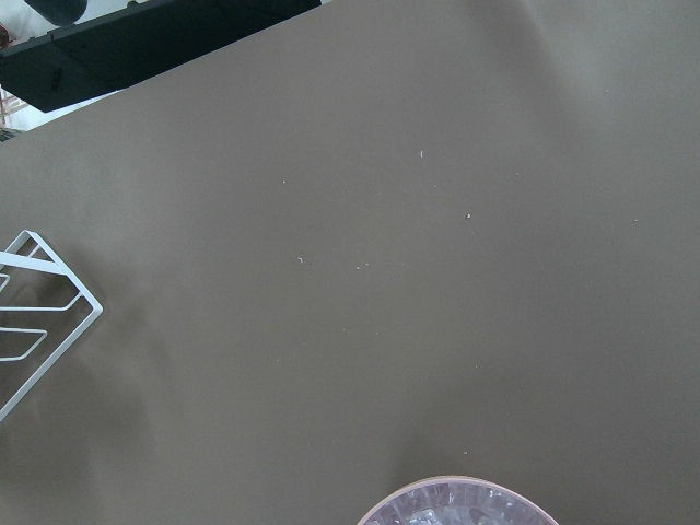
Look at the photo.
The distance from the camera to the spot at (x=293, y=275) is 20.7 inches.
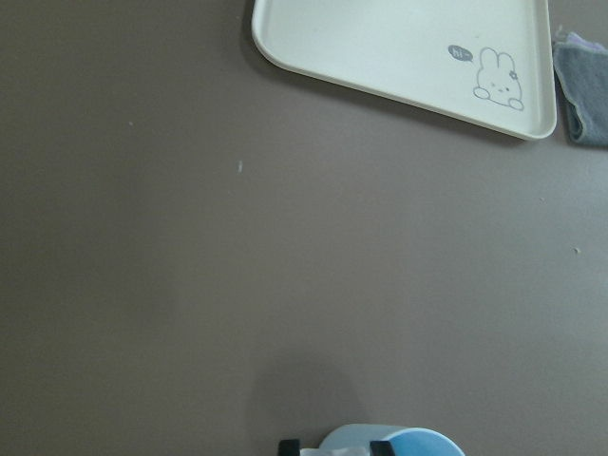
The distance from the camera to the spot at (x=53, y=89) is 11.6 inches.
